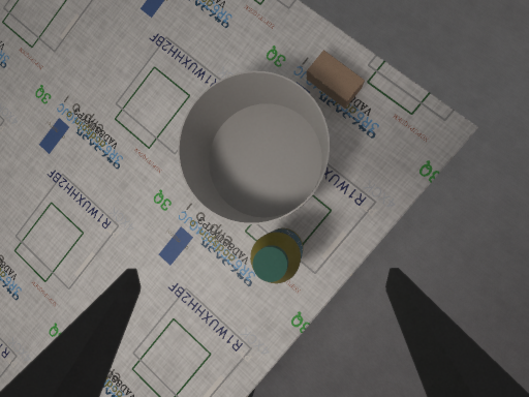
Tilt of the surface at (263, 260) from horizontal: 0°
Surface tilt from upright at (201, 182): 3°
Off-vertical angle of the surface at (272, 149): 90°
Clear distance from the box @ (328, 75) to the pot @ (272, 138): 3.6 cm
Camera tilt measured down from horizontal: 81°
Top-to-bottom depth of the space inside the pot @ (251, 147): 8.4 cm
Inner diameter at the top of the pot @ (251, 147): 14.8 cm
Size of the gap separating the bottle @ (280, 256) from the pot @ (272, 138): 1.0 cm
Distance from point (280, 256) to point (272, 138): 17.5 cm
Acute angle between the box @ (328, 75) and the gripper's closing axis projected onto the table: 40°
